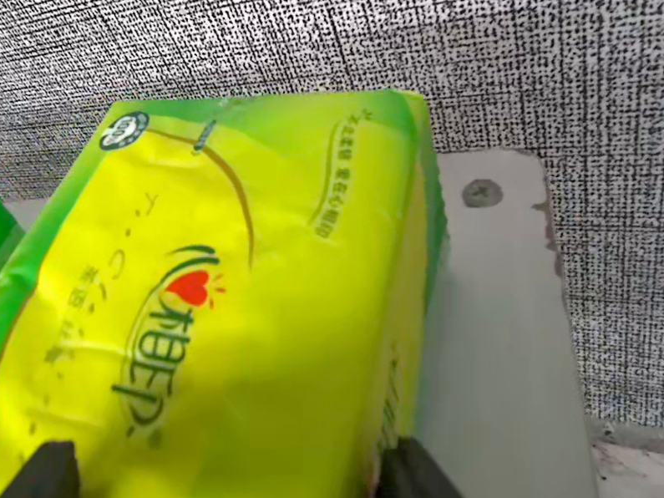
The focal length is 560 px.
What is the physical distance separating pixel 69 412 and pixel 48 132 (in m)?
0.418

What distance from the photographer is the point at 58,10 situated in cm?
34.0

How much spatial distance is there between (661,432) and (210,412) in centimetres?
49.5

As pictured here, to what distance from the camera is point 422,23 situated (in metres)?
0.296

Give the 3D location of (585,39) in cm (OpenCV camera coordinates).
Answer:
(12.0, -9.7, 28.8)

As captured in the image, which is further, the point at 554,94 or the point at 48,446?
the point at 554,94

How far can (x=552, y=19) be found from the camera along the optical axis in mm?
282

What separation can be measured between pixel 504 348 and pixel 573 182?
0.760ft

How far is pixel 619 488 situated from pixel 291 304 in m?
0.448

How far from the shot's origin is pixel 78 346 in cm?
10.2

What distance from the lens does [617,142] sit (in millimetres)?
332

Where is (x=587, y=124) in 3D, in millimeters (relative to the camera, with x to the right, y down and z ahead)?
(133, -66, 327)

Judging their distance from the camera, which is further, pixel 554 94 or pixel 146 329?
pixel 554 94

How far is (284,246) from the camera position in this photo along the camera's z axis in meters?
0.108

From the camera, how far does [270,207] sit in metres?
0.114

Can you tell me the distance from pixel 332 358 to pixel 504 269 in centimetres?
9.2

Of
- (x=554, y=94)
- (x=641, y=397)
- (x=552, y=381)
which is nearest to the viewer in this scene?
(x=552, y=381)

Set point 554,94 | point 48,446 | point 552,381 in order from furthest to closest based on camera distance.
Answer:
point 554,94 > point 552,381 > point 48,446

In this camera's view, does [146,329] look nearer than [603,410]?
Yes

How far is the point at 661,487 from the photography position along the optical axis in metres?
0.468

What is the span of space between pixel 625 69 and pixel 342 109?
22.6 cm

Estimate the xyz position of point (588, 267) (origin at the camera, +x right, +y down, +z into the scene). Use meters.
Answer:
(0.164, 0.007, 0.415)

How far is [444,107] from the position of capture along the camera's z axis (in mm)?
336
